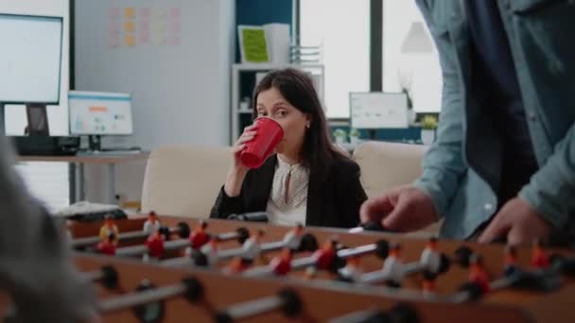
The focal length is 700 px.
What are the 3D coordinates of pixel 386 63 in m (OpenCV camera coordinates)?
(0.89, -0.88, 6.29)

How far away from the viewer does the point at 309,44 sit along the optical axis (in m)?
6.18

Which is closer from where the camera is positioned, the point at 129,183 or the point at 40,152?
the point at 40,152

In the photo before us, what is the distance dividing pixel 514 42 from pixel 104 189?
13.7ft

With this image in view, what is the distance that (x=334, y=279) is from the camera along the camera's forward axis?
1.02 meters

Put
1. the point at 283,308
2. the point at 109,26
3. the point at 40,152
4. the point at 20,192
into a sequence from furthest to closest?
the point at 109,26, the point at 40,152, the point at 283,308, the point at 20,192

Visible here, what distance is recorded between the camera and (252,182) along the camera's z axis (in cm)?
255

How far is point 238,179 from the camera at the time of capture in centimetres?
241

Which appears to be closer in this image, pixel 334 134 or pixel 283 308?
pixel 283 308

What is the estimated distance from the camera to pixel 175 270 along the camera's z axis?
0.84 metres

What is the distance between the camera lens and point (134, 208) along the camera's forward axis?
4.26 m

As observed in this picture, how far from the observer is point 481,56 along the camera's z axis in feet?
4.31

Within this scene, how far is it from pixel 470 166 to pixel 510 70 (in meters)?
0.19

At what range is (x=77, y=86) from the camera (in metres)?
5.10

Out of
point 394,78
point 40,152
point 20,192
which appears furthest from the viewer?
point 394,78

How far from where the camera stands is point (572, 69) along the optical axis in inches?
46.0

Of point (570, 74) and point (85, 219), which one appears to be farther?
point (85, 219)

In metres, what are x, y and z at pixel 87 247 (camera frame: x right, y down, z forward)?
(-0.35, 0.15, 1.21)

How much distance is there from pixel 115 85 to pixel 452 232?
4146 mm

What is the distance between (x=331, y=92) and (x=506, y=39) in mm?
5033

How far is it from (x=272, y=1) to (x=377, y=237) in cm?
530

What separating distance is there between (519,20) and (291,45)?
4.60 m

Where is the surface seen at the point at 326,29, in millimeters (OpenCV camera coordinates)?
(355, -1194, 6301)
